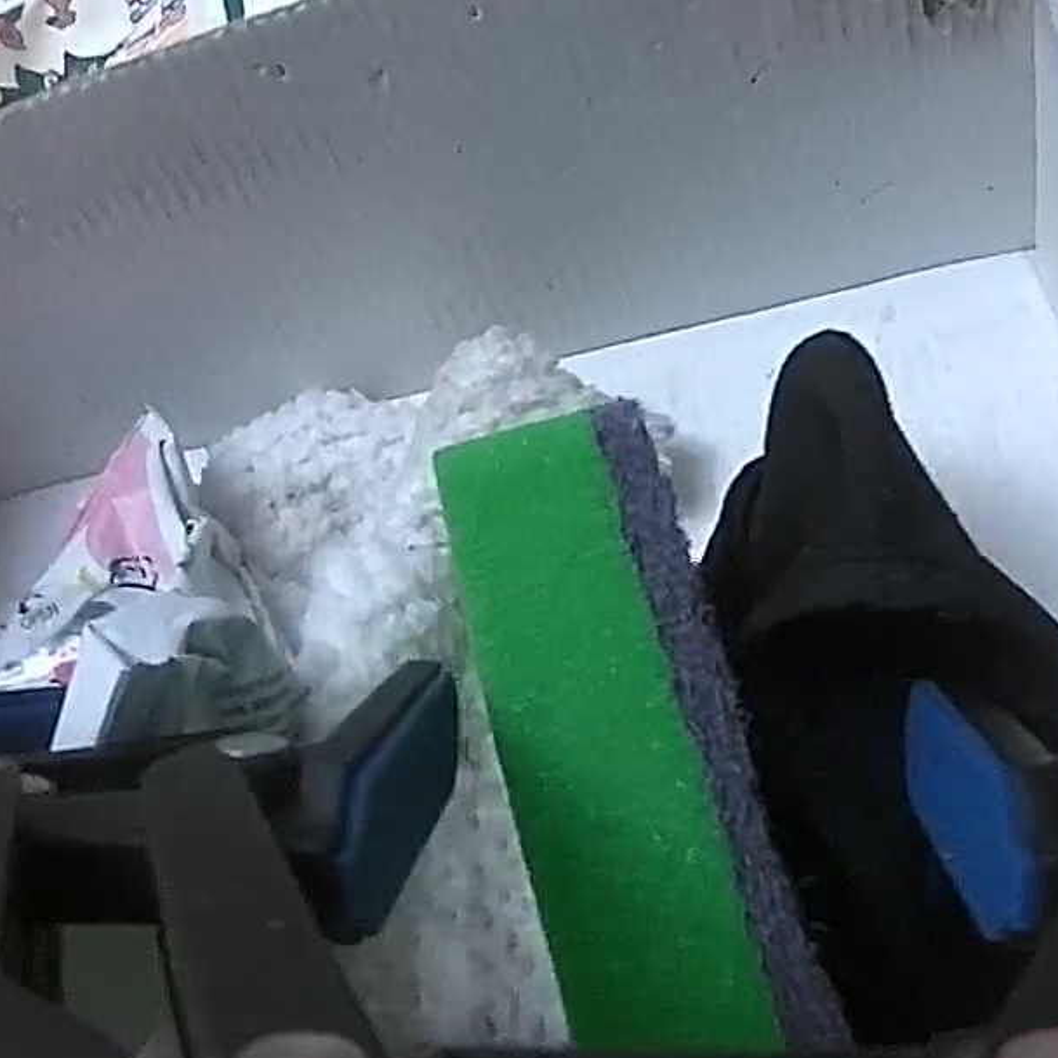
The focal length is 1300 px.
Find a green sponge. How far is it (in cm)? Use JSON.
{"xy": [605, 772], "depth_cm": 15.0}
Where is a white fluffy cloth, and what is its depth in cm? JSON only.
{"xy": [325, 490], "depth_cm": 27.8}
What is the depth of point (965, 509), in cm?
25.6
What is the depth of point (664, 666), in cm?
15.6
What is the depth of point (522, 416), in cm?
24.5
